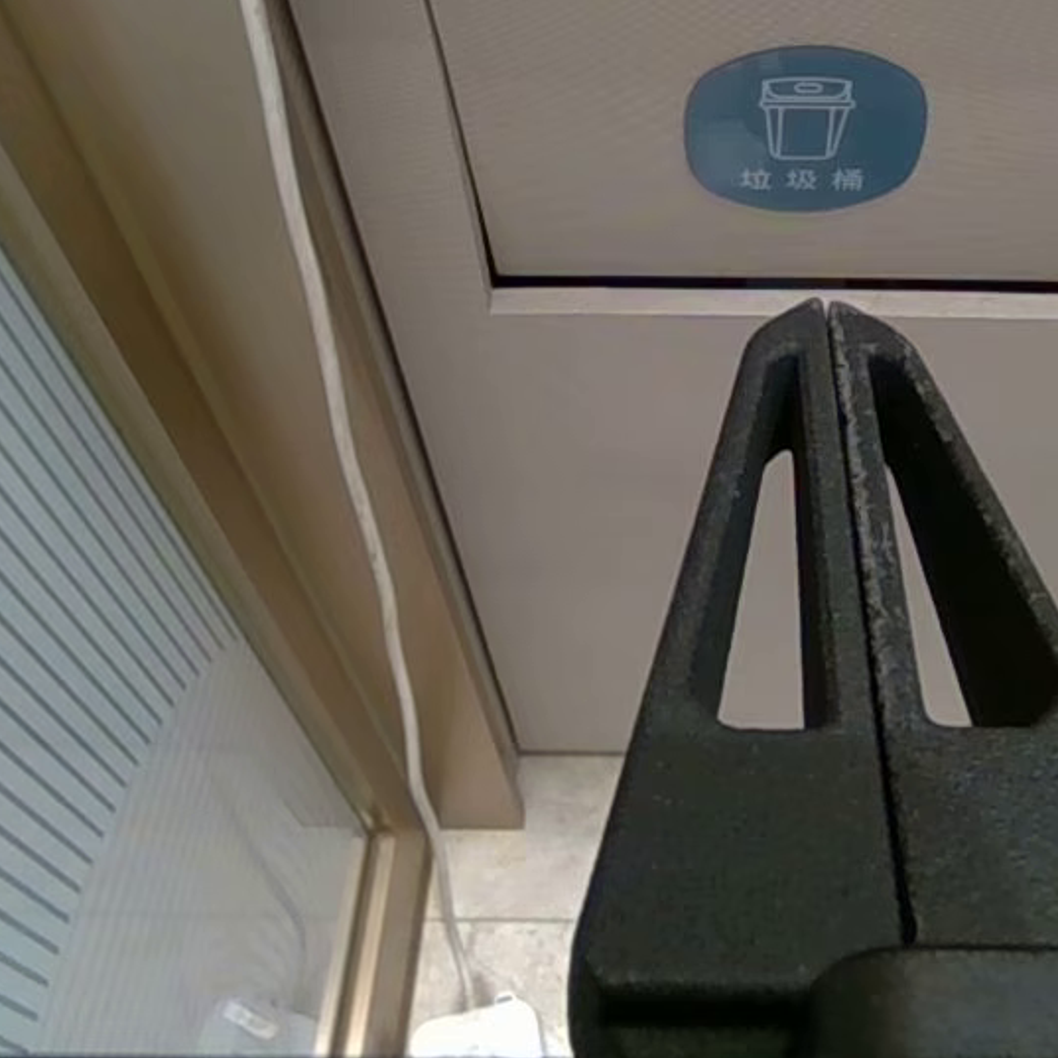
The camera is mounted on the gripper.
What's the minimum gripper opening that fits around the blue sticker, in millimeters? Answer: 100
